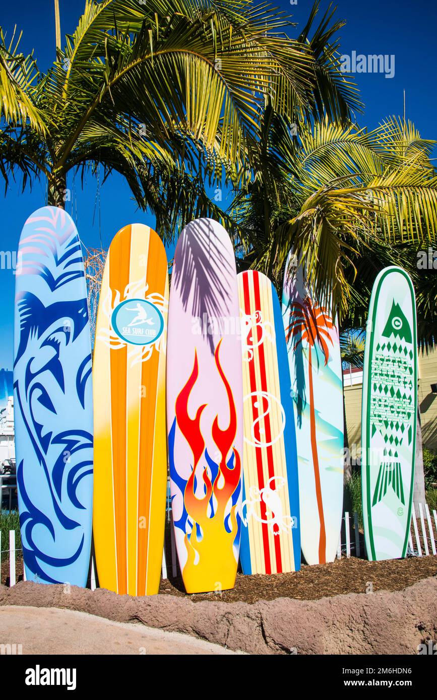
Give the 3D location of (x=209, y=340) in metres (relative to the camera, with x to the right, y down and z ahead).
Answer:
(-0.07, -0.07, 4.32)

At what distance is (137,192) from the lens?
535cm

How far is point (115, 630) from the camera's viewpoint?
306 cm

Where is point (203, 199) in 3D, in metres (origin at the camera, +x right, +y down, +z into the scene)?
(-0.14, -1.45, 5.44)

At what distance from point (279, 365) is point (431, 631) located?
83.8 inches

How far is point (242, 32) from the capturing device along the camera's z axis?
12.9ft

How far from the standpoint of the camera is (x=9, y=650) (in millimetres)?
2666

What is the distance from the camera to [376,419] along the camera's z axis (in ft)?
16.1

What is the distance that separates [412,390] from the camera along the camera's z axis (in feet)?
16.9

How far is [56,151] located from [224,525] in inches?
130

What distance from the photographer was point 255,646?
118 inches

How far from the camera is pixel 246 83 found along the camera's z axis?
12.7 feet

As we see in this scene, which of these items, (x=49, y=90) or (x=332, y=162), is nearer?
(x=49, y=90)

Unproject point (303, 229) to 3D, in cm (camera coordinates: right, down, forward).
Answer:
(70, -99, 466)

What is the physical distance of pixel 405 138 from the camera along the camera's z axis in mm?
7020

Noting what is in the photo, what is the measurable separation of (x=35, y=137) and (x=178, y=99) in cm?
144

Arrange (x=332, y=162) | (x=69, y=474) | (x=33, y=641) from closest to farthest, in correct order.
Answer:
(x=33, y=641) → (x=69, y=474) → (x=332, y=162)

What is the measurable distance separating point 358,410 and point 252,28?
12.5 m

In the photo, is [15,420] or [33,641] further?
[15,420]

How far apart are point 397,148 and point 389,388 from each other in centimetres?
325

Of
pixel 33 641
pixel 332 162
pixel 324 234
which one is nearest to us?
pixel 33 641

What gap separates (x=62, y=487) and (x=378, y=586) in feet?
7.67

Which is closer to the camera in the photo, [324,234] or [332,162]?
[324,234]
